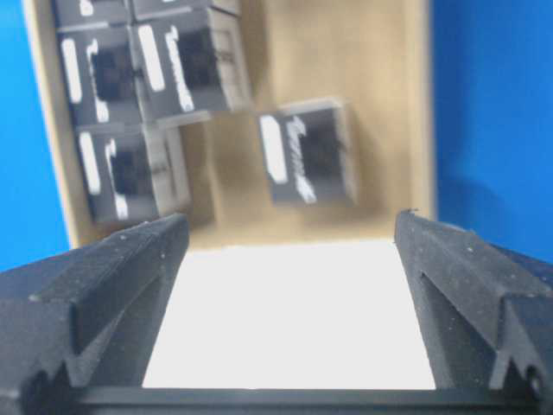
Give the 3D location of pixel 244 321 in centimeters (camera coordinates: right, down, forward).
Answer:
(-2.2, 8.2, 43.3)

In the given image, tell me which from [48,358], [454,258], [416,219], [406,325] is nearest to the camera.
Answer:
[48,358]

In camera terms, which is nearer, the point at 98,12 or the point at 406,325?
the point at 98,12

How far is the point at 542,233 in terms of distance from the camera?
1.224ft

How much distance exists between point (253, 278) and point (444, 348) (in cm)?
30.2

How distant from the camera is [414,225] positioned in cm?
14.2

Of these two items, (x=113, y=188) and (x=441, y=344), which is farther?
(x=113, y=188)

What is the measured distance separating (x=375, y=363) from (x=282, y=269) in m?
0.099

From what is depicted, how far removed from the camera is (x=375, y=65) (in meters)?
0.364

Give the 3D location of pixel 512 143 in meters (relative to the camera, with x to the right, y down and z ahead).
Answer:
(0.155, -0.046, 0.362)

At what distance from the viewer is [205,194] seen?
0.414 m

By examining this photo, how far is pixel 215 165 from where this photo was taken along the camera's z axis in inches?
15.99

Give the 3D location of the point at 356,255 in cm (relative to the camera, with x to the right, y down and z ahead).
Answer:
(5.9, 2.9, 40.0)

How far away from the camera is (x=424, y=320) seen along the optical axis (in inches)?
5.35

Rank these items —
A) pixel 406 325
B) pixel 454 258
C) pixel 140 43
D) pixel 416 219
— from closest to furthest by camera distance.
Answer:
pixel 454 258 < pixel 416 219 < pixel 140 43 < pixel 406 325

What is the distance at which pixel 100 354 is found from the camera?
0.122m

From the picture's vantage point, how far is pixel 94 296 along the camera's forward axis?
98 mm

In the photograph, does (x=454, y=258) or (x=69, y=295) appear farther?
(x=454, y=258)

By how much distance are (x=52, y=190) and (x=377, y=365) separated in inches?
11.09

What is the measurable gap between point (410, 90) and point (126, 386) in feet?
0.979

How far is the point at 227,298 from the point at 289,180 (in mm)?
132

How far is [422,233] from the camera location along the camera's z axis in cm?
13.5
